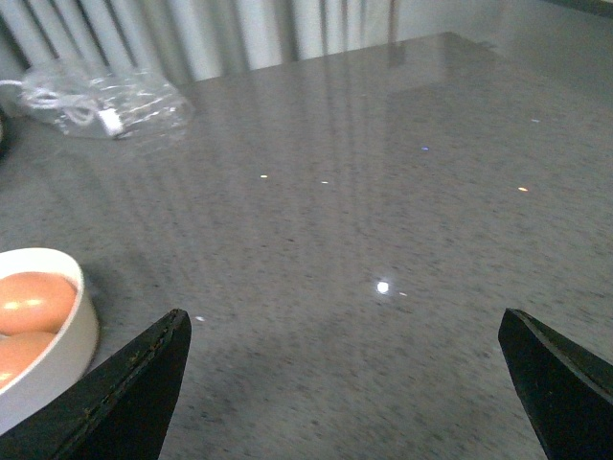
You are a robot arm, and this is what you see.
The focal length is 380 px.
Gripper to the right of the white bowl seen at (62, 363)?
yes
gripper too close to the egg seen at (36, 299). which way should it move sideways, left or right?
right
